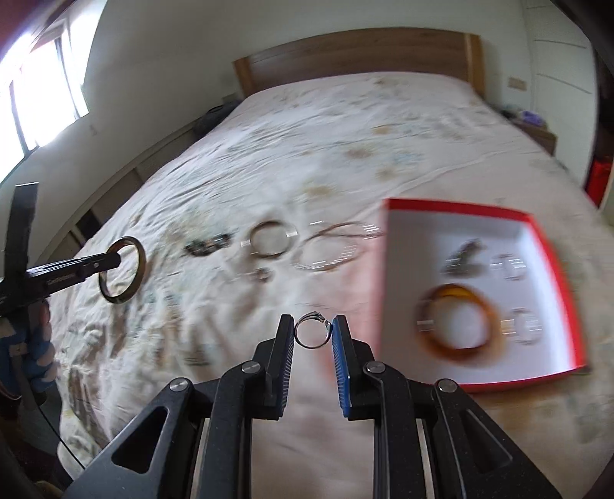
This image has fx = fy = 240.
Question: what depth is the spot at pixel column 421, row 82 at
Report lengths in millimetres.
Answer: 930 millimetres

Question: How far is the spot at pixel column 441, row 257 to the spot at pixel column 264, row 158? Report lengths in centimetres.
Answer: 46.6 centimetres

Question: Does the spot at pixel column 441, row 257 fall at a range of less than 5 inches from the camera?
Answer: no

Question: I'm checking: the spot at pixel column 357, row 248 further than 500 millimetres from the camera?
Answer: no

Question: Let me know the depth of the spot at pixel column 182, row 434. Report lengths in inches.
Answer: 1.8 inches

